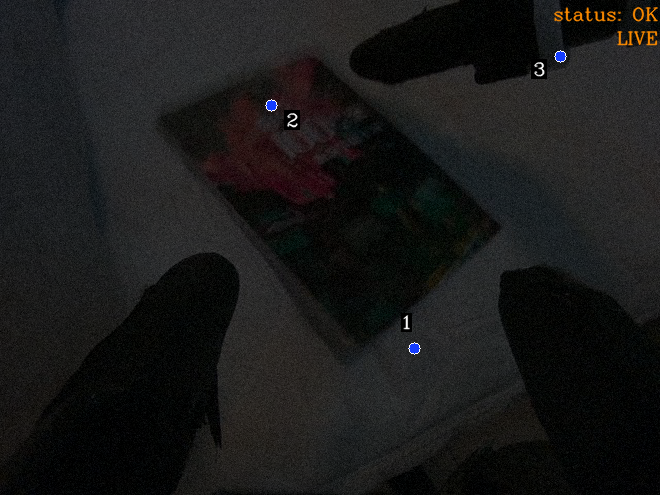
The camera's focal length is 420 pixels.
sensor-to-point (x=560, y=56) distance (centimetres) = 19.0
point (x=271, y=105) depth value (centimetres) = 29.2
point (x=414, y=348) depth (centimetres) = 24.0
